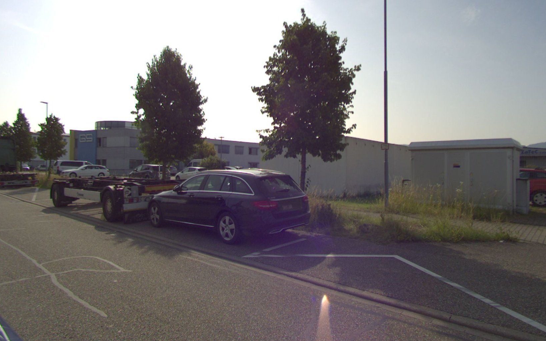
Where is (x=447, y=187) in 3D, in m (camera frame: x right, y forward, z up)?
(5.73, 11.14, -0.53)

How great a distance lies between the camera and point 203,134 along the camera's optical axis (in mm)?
13776

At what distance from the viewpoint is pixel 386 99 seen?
35.8 ft

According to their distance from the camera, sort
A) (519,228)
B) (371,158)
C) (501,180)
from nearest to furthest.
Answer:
(519,228)
(501,180)
(371,158)

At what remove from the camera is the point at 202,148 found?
14.3m

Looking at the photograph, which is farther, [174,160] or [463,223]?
[174,160]

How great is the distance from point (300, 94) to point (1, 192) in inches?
849

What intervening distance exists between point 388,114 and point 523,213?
487cm

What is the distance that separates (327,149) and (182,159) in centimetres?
695

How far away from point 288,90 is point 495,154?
6845 millimetres

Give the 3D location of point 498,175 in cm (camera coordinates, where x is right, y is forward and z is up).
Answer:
(680, 1022, -13)

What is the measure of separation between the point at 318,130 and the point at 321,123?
7.6 inches

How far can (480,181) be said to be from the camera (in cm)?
1053

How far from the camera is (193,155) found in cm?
1350

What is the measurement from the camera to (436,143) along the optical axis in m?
11.3

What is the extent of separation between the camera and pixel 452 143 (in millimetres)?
10956

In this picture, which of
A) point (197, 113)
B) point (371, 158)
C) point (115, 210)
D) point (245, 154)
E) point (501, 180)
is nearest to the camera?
point (115, 210)

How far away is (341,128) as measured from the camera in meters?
8.78

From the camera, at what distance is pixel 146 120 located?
518 inches

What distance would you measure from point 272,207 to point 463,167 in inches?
301

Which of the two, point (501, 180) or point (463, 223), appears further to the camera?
point (501, 180)

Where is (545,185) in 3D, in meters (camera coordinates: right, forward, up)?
(10.04, 12.59, -0.53)
